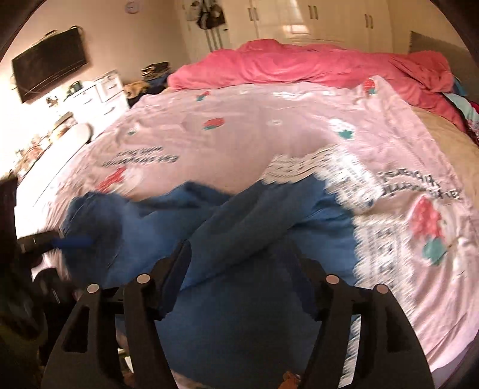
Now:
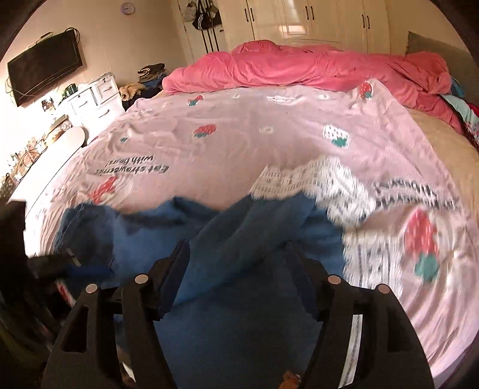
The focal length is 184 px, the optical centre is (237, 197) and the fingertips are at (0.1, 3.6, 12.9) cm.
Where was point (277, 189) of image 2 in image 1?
[288, 175]
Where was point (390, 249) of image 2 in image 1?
[398, 232]
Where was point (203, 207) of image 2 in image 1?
[216, 191]
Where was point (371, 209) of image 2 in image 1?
[378, 195]
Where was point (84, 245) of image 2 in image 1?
[93, 231]
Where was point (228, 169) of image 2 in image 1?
[238, 158]
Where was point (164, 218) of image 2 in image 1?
[177, 203]
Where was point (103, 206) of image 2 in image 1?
[112, 195]
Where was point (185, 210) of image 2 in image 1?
[197, 194]
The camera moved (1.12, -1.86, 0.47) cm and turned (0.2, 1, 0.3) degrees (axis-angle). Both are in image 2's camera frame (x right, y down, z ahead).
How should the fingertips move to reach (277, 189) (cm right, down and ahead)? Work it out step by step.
Match in image 1: (288, 175)
Lens distortion: too large to triangulate
Depth ≈ 25.3 cm
Right of the camera = (x − centre x) × depth ÷ focal length = (277 − 237) × 25.3 ÷ 184 = 5.5 cm
Down from the camera = (y − centre y) × depth ÷ focal length = (189 − 197) × 25.3 ÷ 184 = -1.1 cm
From the fingertips = (right, down, depth) − fingertips = (5.5, -1.1, 25.3) − (0.1, 3.6, 12.9) = (5.4, -4.7, 12.4) cm
Is that point where the fingertips would close? no
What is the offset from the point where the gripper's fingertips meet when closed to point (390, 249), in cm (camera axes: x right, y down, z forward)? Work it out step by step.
Match in image 1: (398, 232)
Lens distortion: too large to triangulate
Depth ≈ 13.3 cm
Right of the camera ≈ 15.6 cm
Down from the camera ≈ 5.4 cm
From the fingertips = (right, down, depth) − fingertips = (15.6, 5.4, 13.3) − (0.1, 3.6, 12.9) = (15.5, 1.8, 0.4) cm
Is that point where the fingertips would close? no
